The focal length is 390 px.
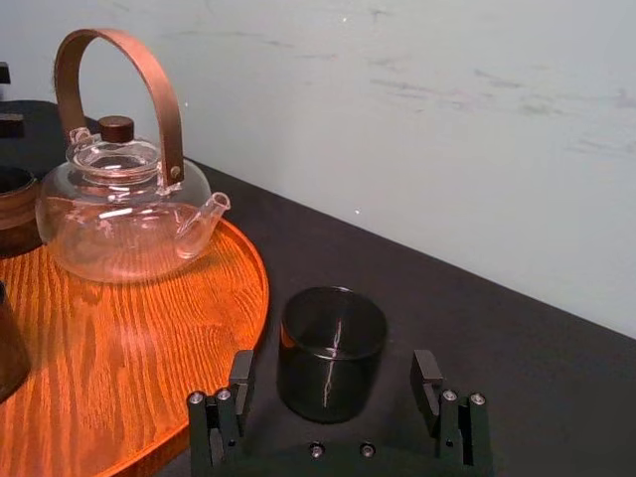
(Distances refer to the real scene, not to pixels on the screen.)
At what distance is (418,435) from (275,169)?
36.4cm

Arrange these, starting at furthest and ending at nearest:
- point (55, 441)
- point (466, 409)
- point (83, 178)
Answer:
point (83, 178), point (55, 441), point (466, 409)

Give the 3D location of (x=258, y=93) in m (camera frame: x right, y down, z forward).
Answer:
(-0.075, -0.185, 0.480)

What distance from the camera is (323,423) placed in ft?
0.798

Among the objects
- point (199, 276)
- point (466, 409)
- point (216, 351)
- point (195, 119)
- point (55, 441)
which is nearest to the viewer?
point (466, 409)

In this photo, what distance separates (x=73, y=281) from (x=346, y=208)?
0.290 metres

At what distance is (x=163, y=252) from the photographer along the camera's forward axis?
0.315 metres

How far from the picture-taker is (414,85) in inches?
14.72

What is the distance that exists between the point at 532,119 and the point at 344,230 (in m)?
0.216

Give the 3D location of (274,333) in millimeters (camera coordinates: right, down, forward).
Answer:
(-35, 69, 303)

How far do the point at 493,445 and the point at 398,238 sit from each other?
24.6 centimetres

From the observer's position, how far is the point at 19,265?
33.5 cm

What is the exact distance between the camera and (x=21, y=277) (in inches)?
12.72

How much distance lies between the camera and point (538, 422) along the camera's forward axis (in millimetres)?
260

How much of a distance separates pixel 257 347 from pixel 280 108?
0.300 metres

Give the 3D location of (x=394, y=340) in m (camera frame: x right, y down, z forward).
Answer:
(0.059, 0.076, 0.312)

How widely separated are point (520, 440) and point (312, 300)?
0.159 m

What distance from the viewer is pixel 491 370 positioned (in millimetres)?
295

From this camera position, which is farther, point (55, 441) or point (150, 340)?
point (150, 340)

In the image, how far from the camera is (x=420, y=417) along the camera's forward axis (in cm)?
25.4

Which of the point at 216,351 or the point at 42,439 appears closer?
the point at 42,439

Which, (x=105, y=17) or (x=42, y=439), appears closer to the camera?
(x=42, y=439)

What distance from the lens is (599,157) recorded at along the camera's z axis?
0.318 m
